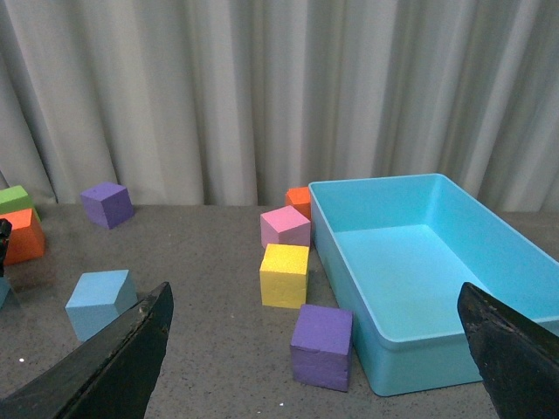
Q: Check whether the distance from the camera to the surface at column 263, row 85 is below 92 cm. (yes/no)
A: Yes.
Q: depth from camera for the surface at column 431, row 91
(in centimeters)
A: 60.9 cm.
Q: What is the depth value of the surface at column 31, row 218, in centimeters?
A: 57.0 cm.
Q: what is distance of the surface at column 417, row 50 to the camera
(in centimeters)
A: 59.8 cm.
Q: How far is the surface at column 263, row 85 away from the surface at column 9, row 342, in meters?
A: 0.542 m.
